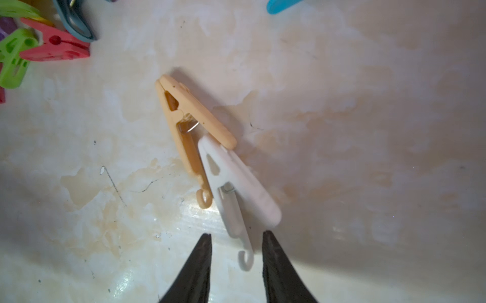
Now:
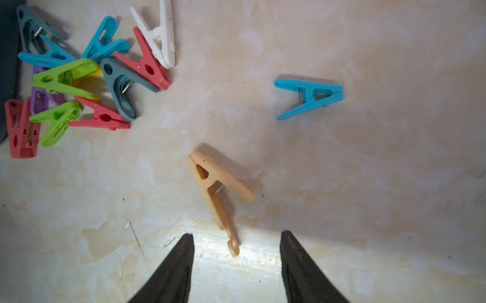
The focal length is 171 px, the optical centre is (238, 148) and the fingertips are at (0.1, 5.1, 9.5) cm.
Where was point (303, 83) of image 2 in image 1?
out of view
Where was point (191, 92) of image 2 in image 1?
out of view
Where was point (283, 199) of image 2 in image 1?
[277, 127]
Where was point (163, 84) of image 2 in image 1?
out of view
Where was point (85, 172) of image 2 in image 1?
[53, 114]
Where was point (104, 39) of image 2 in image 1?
out of view
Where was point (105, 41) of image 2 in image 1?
out of view
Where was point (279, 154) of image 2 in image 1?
[273, 65]
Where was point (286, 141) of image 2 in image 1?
[282, 44]
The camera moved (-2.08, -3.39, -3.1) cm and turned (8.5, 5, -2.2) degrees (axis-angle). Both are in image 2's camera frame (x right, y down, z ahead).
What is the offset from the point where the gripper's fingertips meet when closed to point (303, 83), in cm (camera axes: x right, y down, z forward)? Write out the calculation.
In image 1: out of view, so can't triangulate
Depth ≈ 12.9 cm
Right of the camera ≈ 4.9 cm
Down from the camera ≈ -4.6 cm
From the fingertips = (right, down, depth) - fingertips = (4.9, -4.6, 12.9) - (0.1, 5.1, 9.5) = (4.8, -9.7, 3.4) cm
Between the fingers? no
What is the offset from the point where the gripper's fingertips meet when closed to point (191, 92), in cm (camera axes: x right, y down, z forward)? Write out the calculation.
In image 1: out of view, so can't triangulate
Depth ≈ 15.2 cm
Right of the camera ≈ -4.1 cm
Down from the camera ≈ -4.7 cm
From the fingertips = (right, down, depth) - fingertips = (-4.1, -4.7, 15.2) - (0.1, 5.1, 9.5) = (-4.2, -9.8, 5.7) cm
Between the fingers? no
